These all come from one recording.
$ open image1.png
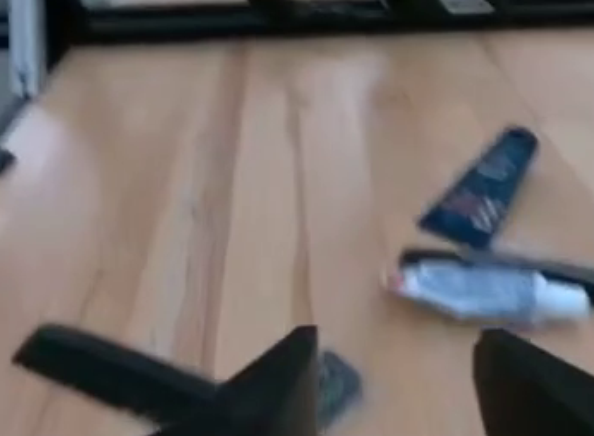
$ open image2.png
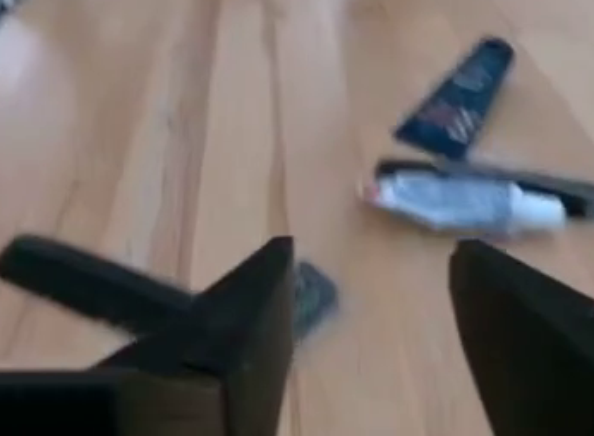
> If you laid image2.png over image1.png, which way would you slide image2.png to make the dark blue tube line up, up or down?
down
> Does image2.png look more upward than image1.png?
no
